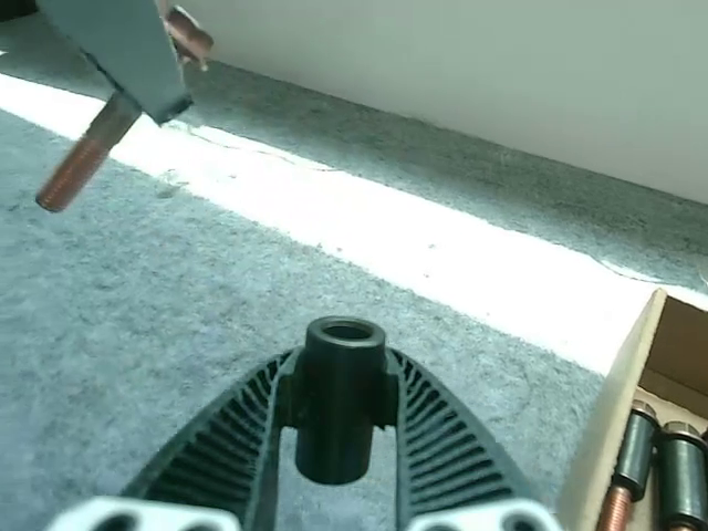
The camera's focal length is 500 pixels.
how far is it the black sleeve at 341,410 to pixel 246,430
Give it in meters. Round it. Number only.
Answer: 0.03
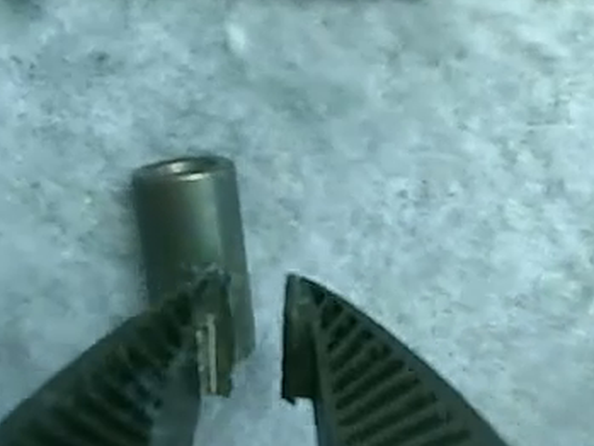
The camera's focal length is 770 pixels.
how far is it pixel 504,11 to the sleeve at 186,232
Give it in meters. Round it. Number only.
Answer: 0.07
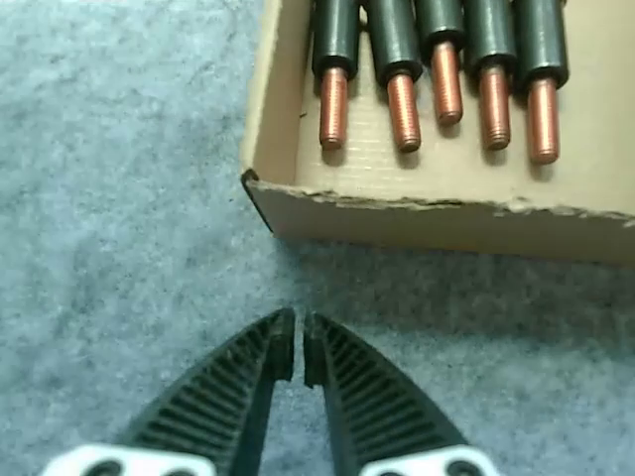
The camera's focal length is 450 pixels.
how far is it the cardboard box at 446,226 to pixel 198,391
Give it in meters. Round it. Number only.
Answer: 0.08
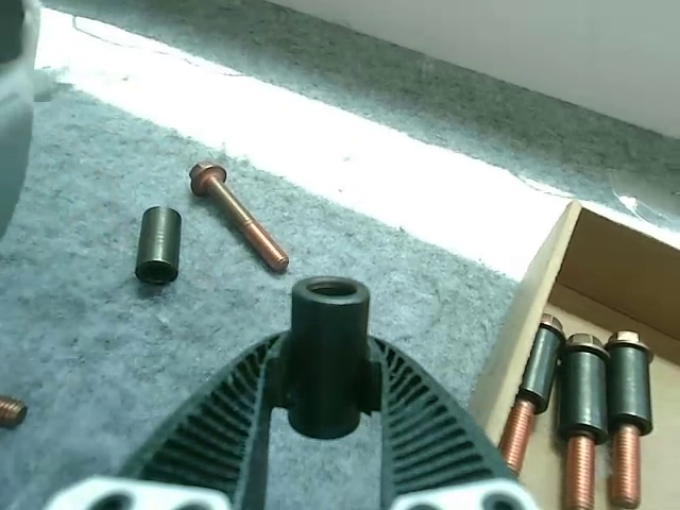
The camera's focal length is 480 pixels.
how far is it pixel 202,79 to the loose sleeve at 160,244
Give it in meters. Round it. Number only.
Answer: 0.17
